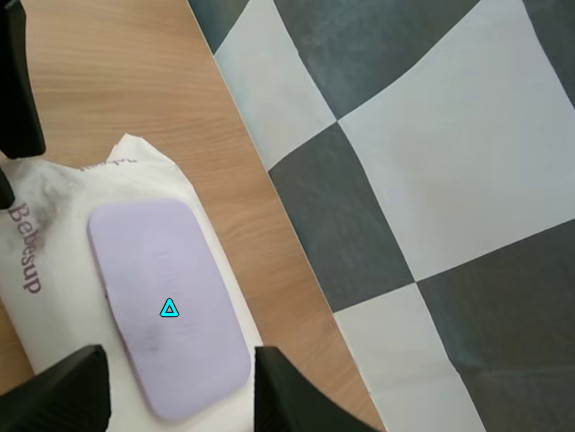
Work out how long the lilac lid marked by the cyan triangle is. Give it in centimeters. 10.8 cm.
